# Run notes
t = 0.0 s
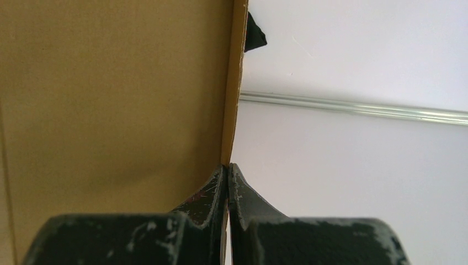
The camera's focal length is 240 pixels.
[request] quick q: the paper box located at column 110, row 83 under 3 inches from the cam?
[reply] No
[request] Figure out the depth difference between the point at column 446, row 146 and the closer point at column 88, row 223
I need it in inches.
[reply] Approximately 26.4 inches
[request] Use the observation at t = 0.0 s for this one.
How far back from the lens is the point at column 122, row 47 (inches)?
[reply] Approximately 5.3 inches
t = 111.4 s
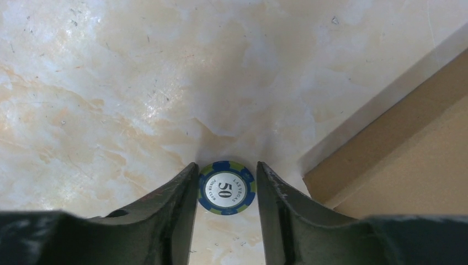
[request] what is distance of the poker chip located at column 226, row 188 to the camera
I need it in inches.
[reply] Approximately 5.9 inches
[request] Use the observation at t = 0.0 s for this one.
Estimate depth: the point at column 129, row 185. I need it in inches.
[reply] Approximately 6.0 inches
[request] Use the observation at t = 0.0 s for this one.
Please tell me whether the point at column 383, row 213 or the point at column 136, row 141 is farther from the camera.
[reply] The point at column 383, row 213
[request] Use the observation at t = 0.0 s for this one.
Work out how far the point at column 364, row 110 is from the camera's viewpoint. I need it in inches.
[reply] Approximately 30.0 inches
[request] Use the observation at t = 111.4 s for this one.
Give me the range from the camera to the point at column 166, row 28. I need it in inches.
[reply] Approximately 4.9 inches
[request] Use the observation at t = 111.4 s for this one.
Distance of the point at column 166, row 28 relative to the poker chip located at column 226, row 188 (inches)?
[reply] Approximately 3.9 inches
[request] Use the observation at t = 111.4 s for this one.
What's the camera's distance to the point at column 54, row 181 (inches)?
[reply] Approximately 6.1 inches
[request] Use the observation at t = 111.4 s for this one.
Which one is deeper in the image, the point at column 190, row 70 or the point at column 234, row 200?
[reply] The point at column 234, row 200
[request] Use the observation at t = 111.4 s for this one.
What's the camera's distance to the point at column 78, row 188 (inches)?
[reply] Approximately 6.2 inches
